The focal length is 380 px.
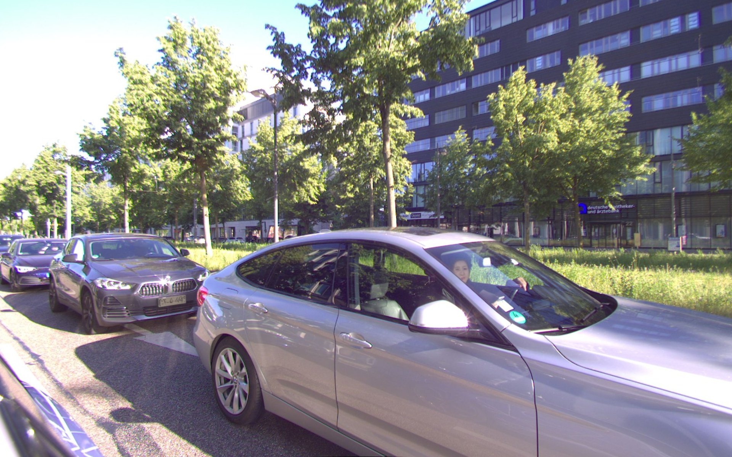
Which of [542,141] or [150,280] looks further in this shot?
[542,141]

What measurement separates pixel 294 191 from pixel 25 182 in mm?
32342

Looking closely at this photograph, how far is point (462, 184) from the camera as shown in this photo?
104 feet

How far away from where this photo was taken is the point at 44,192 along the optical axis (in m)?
34.7

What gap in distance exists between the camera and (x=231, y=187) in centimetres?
3764

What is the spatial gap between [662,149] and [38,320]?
4473 centimetres

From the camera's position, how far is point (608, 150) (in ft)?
87.8

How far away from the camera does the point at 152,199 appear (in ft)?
148

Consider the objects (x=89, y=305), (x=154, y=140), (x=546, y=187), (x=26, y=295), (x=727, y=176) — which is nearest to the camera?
(x=89, y=305)

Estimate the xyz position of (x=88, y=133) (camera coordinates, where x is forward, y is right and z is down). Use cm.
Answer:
(2185, -1563, -521)

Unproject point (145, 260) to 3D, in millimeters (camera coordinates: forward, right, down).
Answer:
(6407, -3620, 546)

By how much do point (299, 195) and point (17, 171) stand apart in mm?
43059

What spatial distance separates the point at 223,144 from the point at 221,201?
75.1 ft

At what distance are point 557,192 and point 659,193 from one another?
15578 millimetres

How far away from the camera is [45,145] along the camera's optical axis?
119 ft

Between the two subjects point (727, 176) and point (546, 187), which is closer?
point (727, 176)

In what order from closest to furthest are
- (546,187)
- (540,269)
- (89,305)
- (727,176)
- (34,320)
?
(540,269) < (89,305) < (34,320) < (727,176) < (546,187)

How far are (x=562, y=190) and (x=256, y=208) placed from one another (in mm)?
37784

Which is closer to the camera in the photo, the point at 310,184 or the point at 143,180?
the point at 143,180

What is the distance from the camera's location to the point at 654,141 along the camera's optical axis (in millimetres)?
35384

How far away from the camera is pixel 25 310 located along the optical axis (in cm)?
781

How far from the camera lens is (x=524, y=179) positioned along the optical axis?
1831 centimetres

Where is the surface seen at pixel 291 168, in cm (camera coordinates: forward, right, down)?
(2952, -536, -444)
